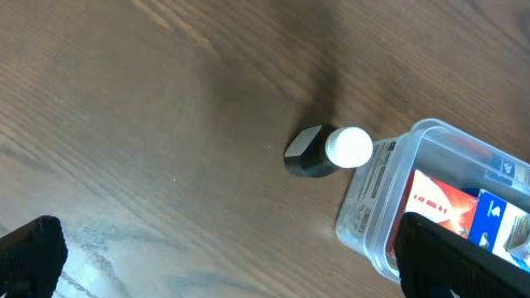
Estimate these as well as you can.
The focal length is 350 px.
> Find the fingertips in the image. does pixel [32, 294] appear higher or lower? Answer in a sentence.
Pixel [32, 294] is lower in the image.
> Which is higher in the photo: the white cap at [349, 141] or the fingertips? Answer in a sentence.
The white cap at [349, 141] is higher in the photo.
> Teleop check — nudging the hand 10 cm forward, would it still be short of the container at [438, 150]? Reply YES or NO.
YES.
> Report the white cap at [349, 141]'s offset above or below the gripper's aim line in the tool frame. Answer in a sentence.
Move the gripper 6.2 cm down.
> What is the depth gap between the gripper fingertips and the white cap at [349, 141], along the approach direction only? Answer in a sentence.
The white cap at [349, 141] is 15.0 cm ahead.
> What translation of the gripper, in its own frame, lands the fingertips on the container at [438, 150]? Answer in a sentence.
Go 19.9 cm to the right, 10.2 cm down and 20.0 cm forward.
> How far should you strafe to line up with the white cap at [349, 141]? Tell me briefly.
About 9.4 cm to the right.
